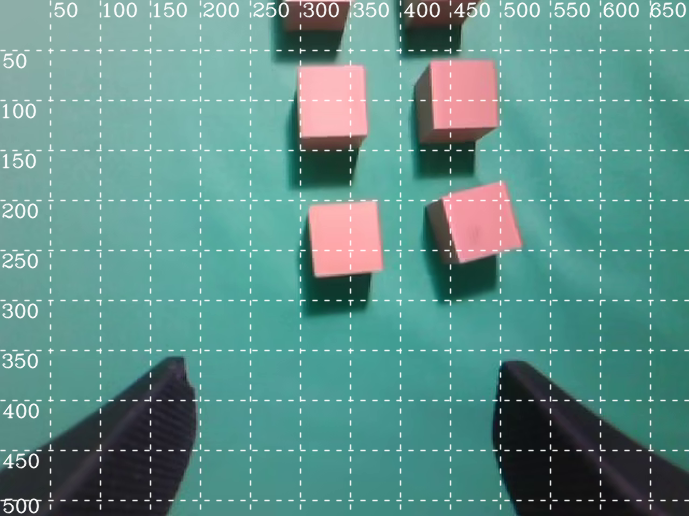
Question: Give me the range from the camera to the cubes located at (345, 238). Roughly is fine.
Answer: ~229 mm

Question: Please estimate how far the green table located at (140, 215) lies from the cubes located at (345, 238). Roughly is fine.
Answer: ~98 mm

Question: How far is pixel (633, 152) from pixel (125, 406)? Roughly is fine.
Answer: ~275 mm

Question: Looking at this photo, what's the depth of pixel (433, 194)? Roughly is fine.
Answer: ~261 mm

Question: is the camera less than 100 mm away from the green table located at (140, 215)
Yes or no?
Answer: No

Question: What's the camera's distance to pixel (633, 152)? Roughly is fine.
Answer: ~278 mm

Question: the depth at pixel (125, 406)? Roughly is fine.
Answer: ~92 mm

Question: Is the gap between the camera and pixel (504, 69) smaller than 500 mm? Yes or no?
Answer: Yes

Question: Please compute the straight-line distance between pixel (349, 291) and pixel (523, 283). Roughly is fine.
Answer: ~87 mm

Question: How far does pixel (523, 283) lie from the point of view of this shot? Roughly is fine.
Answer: ~264 mm

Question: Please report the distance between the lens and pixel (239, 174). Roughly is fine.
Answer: ~253 mm

